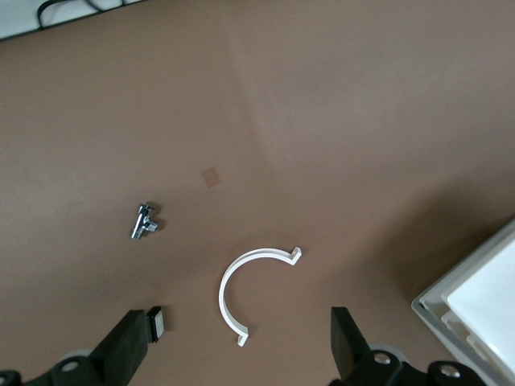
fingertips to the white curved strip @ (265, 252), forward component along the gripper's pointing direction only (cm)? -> 35.7 centimetres
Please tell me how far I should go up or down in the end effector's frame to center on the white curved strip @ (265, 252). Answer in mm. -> 64 millimetres down
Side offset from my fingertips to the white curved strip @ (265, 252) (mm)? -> 20 millimetres right
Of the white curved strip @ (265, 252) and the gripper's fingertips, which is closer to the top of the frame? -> the white curved strip @ (265, 252)
